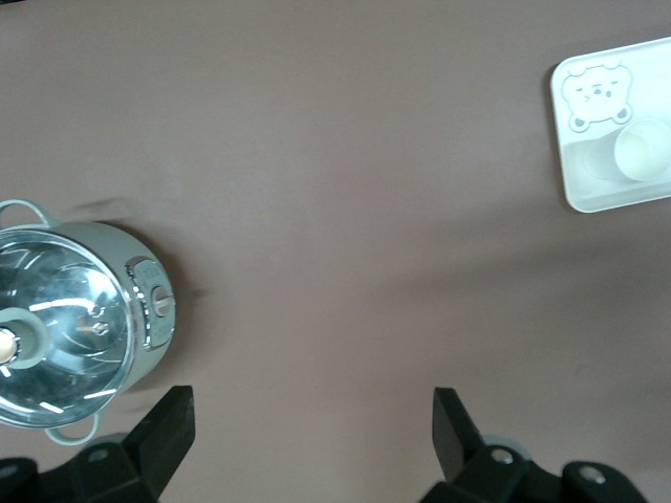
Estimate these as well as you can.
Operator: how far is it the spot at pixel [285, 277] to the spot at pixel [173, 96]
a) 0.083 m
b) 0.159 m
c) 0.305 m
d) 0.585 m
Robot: c)
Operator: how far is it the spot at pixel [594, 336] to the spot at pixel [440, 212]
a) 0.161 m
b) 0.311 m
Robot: b)
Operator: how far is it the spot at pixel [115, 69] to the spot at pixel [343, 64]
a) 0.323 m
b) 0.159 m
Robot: a)
